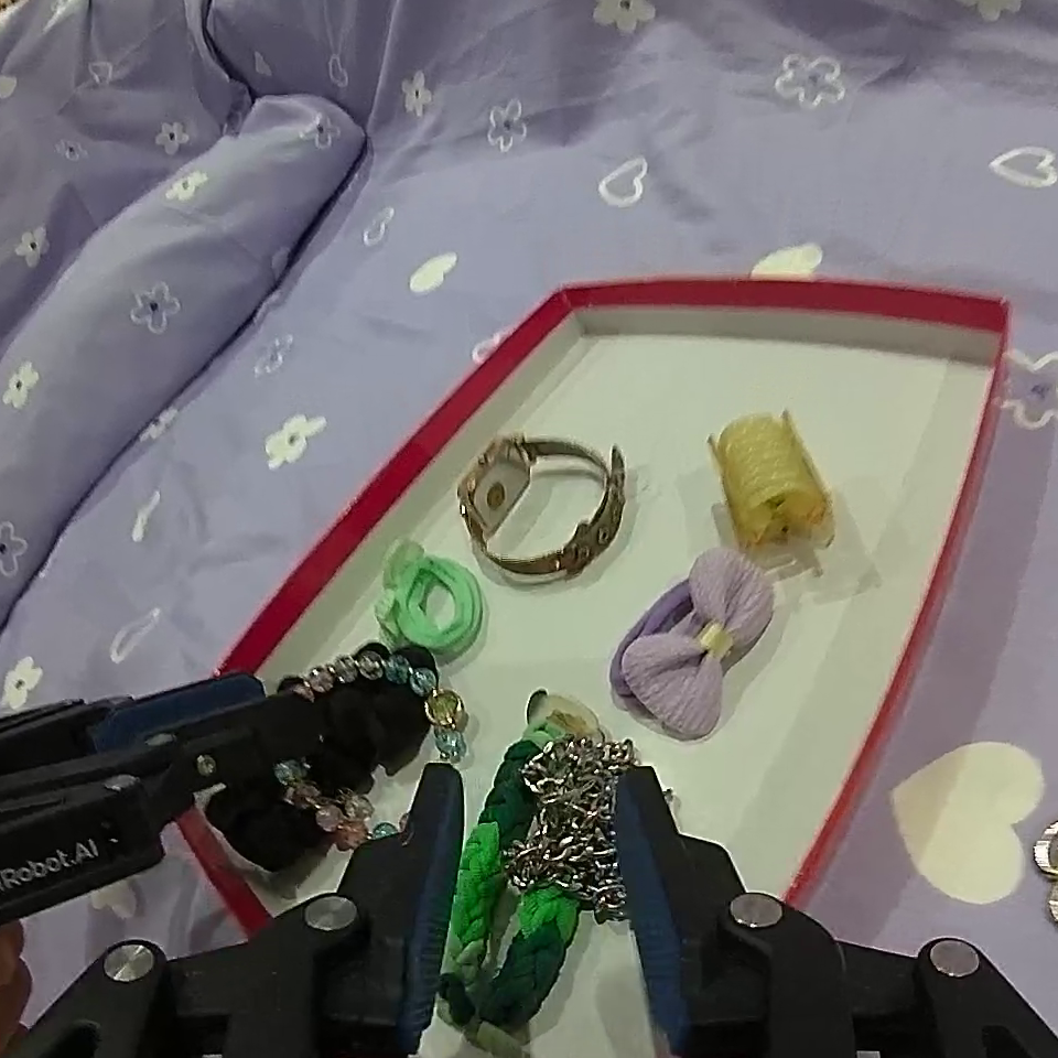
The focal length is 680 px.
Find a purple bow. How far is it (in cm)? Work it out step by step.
Pixel: (705, 621)
Endpoints: (650, 714), (743, 556)
Apparent size = √((743 − 650)² + (714 − 556)²) = 183 px
Actual size ≈ 5.0 cm
Depth = focal length × actual size / apparent size = 680 × 5.0 / 183 = 18.6 cm
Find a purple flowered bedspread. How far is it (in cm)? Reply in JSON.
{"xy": [179, 243], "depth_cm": 49.4}
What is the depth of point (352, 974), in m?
0.072
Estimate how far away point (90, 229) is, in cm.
56.1
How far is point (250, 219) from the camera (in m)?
0.525
